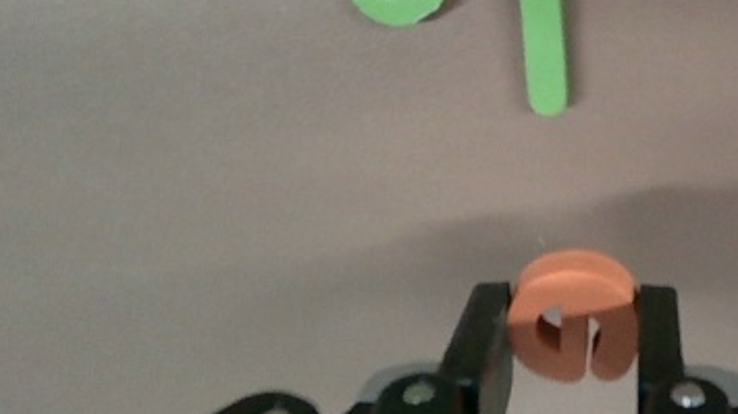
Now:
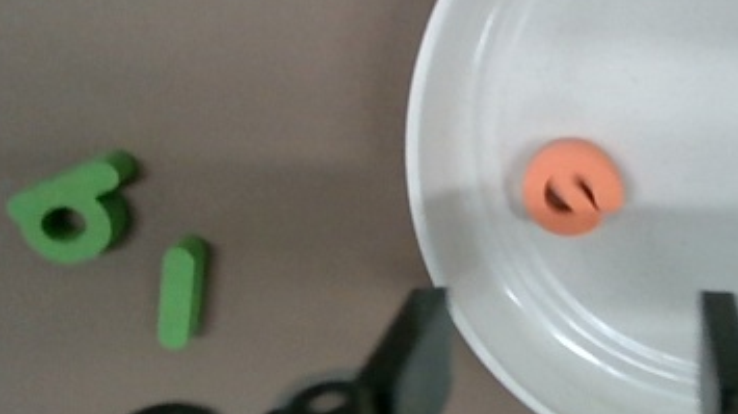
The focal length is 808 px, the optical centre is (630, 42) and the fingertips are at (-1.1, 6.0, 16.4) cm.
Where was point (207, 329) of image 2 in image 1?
[581, 86]
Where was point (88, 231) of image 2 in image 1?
out of view
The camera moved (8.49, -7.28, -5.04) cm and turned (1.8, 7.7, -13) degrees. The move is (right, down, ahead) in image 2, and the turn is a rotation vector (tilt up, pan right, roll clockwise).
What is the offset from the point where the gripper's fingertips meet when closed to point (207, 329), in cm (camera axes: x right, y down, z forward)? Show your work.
In image 1: (581, 86)
Lens distortion: small
Without the rotation = (581, 86) rotated by (-1.8, -7.7, 13) degrees = (459, 88)
Parallax in x = 459 - 207 = 252 px
Pixels from centre = 459 - 630 = -171 px
Depth = (focal length * move right - pixels from centre * move ahead) / parallax = (808 * 8.49 - (-171) * (-5.04)) / 252 = (6859.92 - 861.84) / 252 = 5998.08 / 252 = 23.8 cm
Right of the camera = (x - centre x) * depth / focal length = (207 - 630) * 23.8 / 808 = -12.5 cm
Down from the camera = (y - centre y) * depth / focal length = (329 - 42) * 23.8 / 808 = 8.5 cm
From the fingertips = (right, down, depth) - fingertips = (-12.5, 8.5, 23.8) - (-1.1, 6.0, 16.4) = (-11.4, 2.5, 7.4) cm
If I closed now, would that point be between the fingertips? no
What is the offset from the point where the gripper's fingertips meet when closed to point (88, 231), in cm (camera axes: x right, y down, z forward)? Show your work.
In image 1: out of view, so can't triangulate
Estimated depth ~ 21.7 cm
Right of the camera ~ -14.8 cm
Down from the camera ~ 5.1 cm
From the fingertips = (right, down, depth) - fingertips = (-14.8, 5.1, 21.7) - (-1.1, 6.0, 16.4) = (-13.7, -0.9, 5.3) cm
If I closed now, would that point be between the fingertips? no
